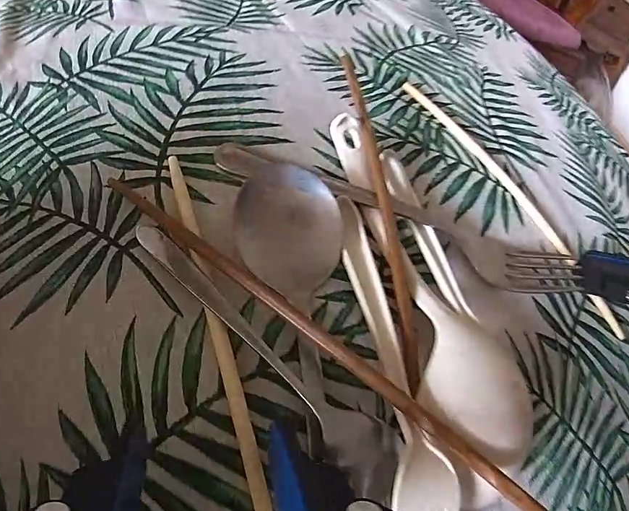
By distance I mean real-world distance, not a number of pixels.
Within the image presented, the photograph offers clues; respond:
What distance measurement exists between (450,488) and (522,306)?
4.11 inches

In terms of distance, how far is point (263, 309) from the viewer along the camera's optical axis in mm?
159

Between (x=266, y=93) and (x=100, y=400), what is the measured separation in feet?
0.586

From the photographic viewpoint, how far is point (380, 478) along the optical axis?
135 millimetres

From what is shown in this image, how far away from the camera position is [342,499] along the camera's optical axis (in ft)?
0.258

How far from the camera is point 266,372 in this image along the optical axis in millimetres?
146

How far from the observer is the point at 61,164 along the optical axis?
175mm

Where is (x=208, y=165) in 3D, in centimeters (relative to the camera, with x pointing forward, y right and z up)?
(19.2, -4.6, 4.1)

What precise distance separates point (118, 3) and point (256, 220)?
236mm

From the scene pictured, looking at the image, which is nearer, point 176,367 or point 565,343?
point 176,367

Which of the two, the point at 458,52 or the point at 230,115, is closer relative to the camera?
the point at 230,115

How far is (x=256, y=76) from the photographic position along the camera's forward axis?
24.0cm

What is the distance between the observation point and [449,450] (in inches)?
4.93

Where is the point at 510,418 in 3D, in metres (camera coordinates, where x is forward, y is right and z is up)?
(0.133, 0.069, -0.051)

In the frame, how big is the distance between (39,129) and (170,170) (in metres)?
0.077

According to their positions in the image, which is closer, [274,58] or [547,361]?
[547,361]

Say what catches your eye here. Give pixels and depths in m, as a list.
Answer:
- white plastic spoon [470, 376]: 0.138 m
- pale chopstick [239, 405]: 0.136 m
- metal spoon [286, 221]: 0.172 m

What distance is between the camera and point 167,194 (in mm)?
178
